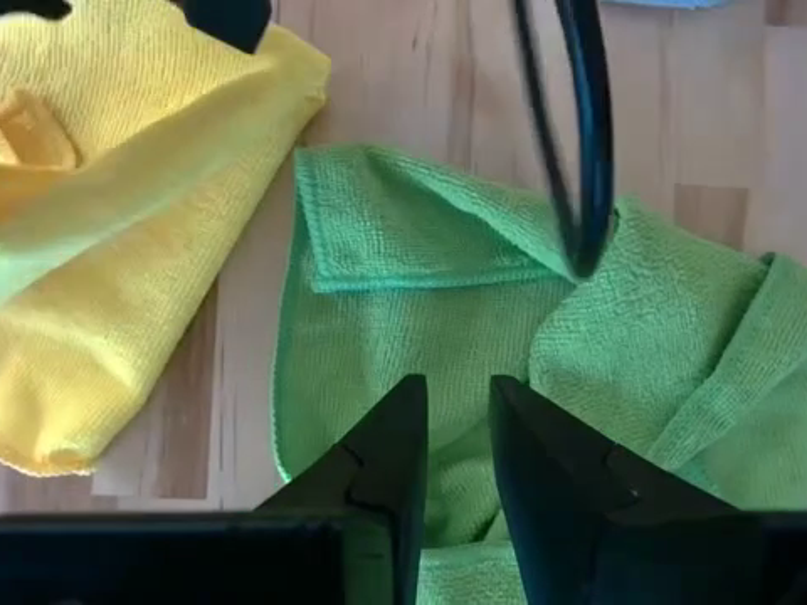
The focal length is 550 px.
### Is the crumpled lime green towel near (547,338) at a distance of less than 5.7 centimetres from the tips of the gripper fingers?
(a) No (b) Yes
(a)

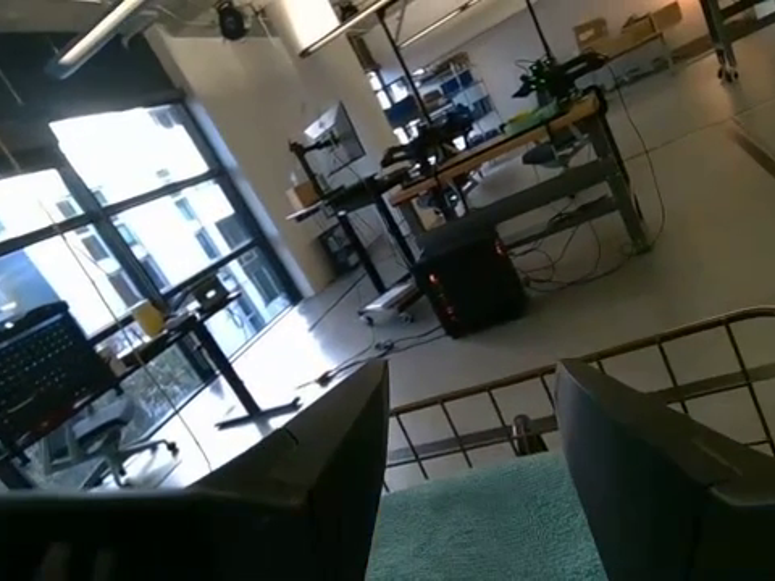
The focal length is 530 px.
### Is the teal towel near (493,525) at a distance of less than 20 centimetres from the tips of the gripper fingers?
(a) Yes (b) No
(a)

